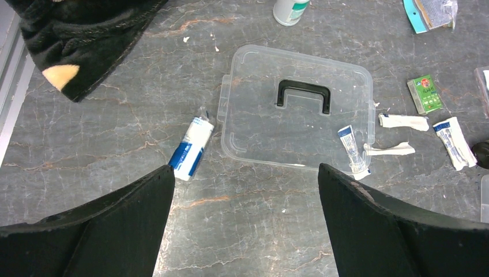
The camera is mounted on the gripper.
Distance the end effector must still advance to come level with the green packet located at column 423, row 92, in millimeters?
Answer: 228 mm
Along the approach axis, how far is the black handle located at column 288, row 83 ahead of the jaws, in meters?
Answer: 0.206 m
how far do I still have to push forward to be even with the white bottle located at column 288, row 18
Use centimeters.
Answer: 30.1 cm
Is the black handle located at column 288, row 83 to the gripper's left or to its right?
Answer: right
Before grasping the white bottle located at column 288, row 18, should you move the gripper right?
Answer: yes
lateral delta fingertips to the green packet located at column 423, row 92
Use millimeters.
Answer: right: 284 mm
